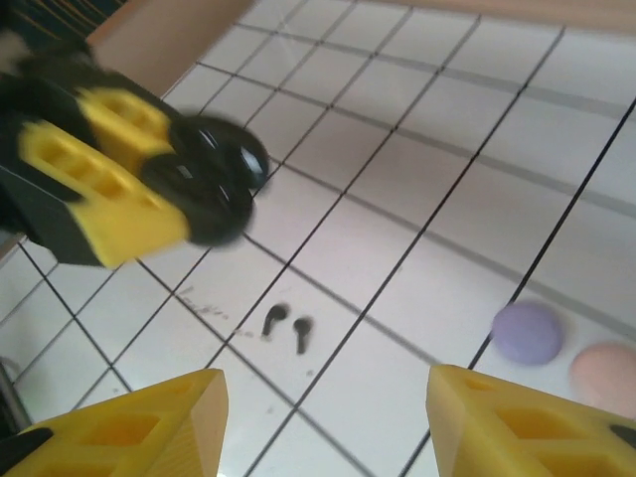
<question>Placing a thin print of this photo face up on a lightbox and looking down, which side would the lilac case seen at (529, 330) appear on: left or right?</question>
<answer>right</answer>
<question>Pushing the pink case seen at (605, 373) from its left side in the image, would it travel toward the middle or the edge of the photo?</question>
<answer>the edge</answer>
